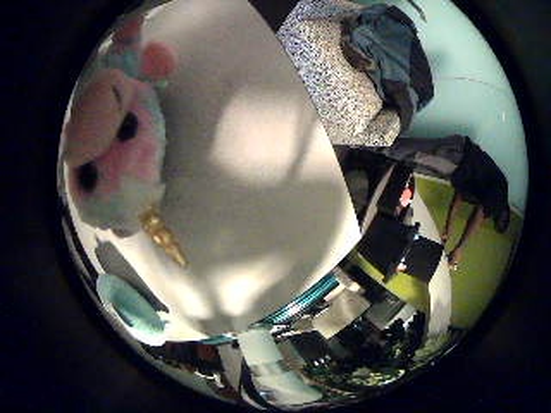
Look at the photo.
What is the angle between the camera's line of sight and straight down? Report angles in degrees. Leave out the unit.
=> 32
